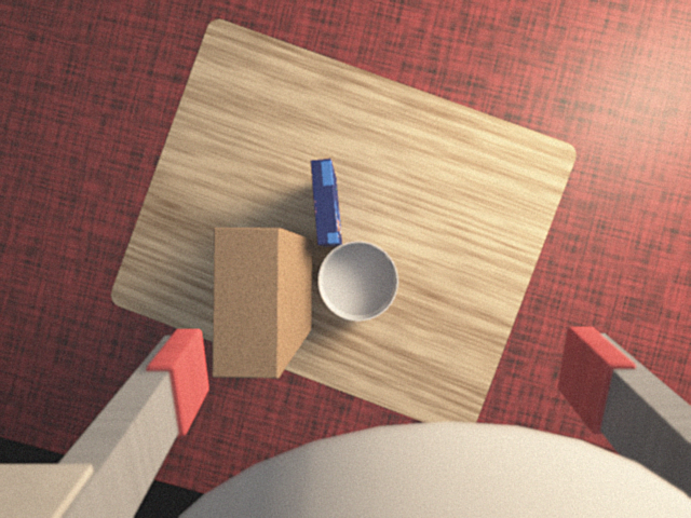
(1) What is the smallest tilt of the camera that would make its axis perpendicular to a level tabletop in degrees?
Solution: 2 degrees
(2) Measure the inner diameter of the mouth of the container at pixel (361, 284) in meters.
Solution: 0.08 m
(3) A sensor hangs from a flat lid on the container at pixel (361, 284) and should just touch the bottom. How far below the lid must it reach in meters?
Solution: 0.03 m
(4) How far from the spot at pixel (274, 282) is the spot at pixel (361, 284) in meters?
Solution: 0.19 m
